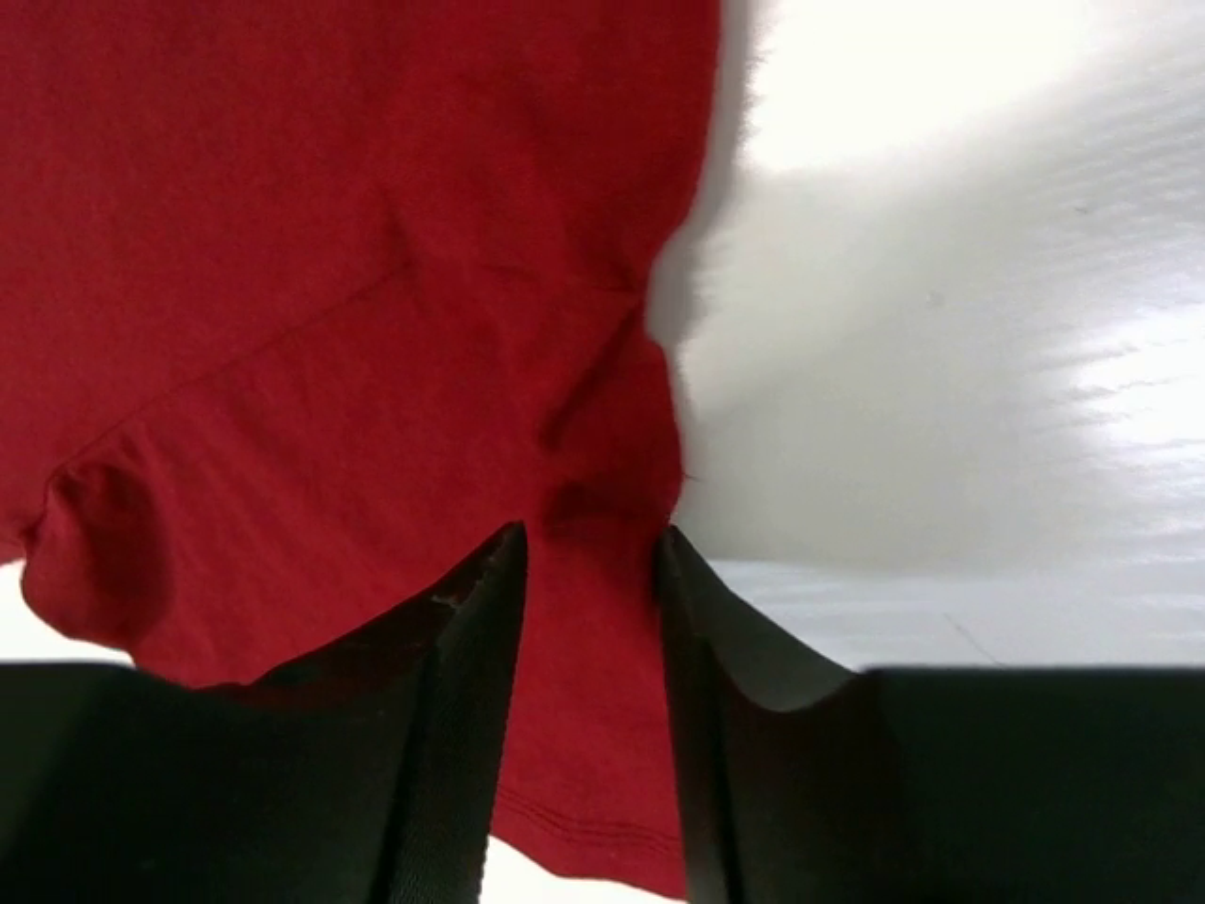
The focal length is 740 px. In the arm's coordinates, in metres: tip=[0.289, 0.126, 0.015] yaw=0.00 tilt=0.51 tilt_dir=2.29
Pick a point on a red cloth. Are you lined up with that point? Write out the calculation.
Red cloth: pixel (328, 245)
Where the gripper would land: (595, 534)
Gap right in the image ≈ -0.053 m
Gap up in the image ≈ 0.054 m
Image right, in the arm's axes = (cos(yaw), sin(yaw)) = (cos(0.00), sin(0.00)) = (1.000, 0.000)
Image up, in the arm's axes = (-sin(yaw), cos(yaw)) = (0.000, 1.000)
Move = gap right × image right + gap up × image up = -0.053 × (1.000, 0.000) + 0.054 × (0.000, 1.000) = (-0.053, 0.054) m
Goal = tip + move = (0.289, 0.126) + (-0.053, 0.054) = (0.236, 0.180) m
Distance to move = √((-0.053)² + 0.054²) = 0.076 m
Lined up (within 0.02 m)? 0.076 ≥ 0.02, so no
